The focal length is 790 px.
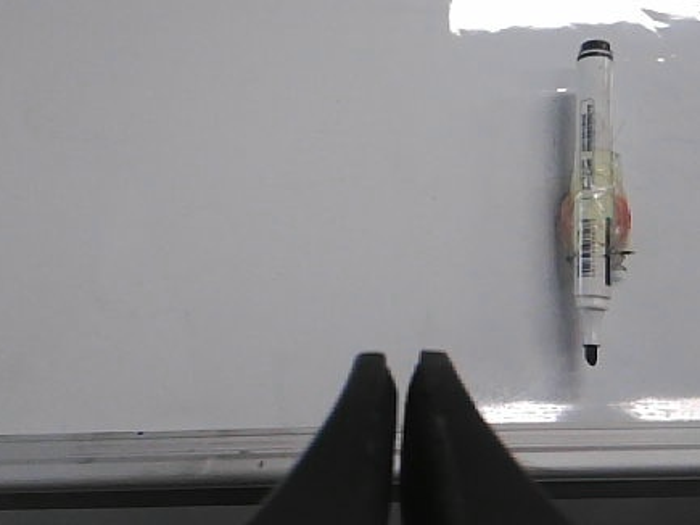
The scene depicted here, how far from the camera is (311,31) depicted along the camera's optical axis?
368 mm

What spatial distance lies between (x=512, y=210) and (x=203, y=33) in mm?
166

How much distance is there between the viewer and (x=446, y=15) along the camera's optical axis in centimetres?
36.8

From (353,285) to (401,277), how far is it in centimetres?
2.1

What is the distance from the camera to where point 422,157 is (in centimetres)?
35.1

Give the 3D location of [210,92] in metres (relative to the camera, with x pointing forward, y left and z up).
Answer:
(0.362, 0.064, 0.078)

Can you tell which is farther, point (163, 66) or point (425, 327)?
point (163, 66)

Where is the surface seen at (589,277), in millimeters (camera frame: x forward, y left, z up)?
(314, -96, -6)

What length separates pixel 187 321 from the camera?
0.34 metres

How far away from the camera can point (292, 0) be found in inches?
14.68

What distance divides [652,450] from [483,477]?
0.871 ft

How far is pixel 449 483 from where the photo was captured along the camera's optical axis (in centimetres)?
8.1

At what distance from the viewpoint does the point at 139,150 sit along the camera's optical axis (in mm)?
356

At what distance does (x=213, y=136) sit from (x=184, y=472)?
0.462 feet

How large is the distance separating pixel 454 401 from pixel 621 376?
25.1cm

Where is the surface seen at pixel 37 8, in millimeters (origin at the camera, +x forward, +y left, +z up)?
(374, 146, 119)

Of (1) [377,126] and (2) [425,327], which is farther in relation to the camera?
(1) [377,126]

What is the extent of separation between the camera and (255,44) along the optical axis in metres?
0.37

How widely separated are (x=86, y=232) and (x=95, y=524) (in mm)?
115

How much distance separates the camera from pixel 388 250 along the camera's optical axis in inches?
13.44
